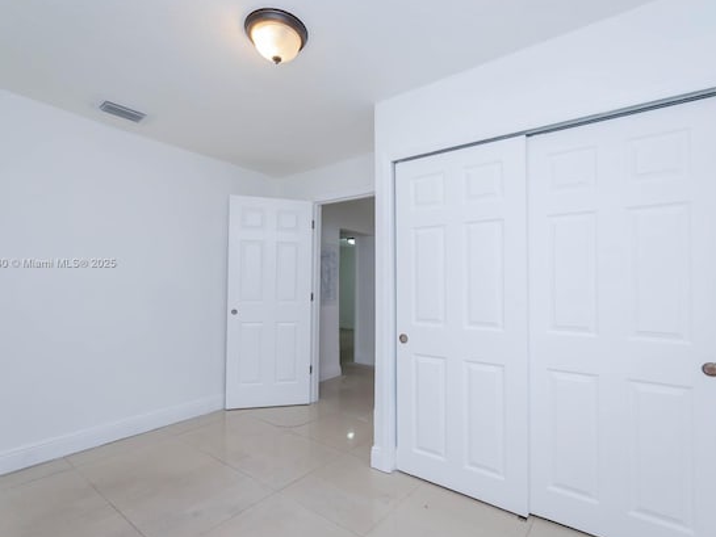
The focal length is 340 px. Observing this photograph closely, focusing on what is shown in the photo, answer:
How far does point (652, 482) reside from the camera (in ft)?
5.14

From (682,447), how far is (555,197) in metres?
1.28

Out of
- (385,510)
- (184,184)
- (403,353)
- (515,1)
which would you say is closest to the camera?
(515,1)

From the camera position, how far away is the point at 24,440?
8.11 feet

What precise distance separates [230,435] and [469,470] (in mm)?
1993

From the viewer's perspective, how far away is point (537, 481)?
1859 mm

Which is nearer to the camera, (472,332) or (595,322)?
(595,322)

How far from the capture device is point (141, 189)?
3.13 meters

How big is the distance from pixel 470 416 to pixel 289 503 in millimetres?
1173

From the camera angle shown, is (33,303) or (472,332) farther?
(33,303)

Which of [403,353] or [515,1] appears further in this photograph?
[403,353]

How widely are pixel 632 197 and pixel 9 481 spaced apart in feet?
13.2

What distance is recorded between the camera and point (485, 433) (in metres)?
2.00

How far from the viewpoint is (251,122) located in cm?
285

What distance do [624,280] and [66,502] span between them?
3.31 meters

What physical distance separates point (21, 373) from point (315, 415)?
89.2 inches

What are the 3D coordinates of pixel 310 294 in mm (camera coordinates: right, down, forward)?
(-523, 290, 3866)

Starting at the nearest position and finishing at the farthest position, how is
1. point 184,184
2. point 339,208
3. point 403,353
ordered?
point 403,353 < point 184,184 < point 339,208

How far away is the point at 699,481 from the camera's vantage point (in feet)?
4.82

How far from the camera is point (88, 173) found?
2811 millimetres

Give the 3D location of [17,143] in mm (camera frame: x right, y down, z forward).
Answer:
(-2383, -878, 2473)

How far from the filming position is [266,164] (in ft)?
12.8

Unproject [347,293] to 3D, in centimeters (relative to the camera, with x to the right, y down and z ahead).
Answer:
(-29, 72, 1004)
